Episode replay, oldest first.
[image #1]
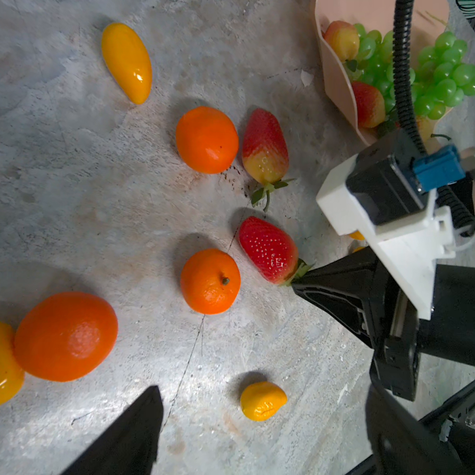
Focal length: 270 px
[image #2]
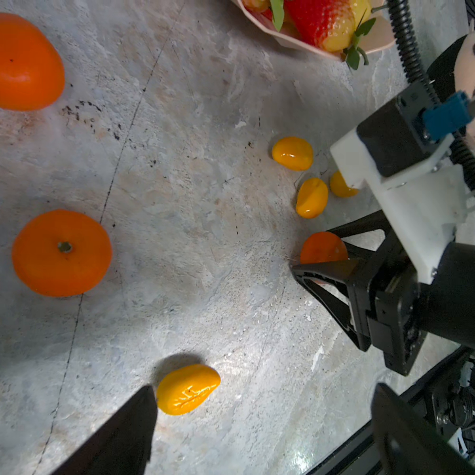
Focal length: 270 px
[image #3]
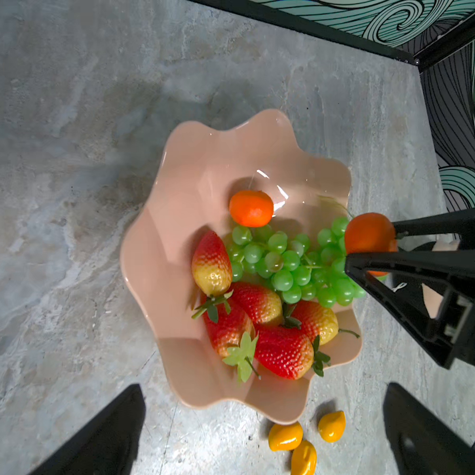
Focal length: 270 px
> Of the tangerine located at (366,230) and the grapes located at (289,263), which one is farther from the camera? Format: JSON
{"value": "grapes"}
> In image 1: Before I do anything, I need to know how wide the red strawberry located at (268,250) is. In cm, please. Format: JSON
{"value_cm": 3.6}
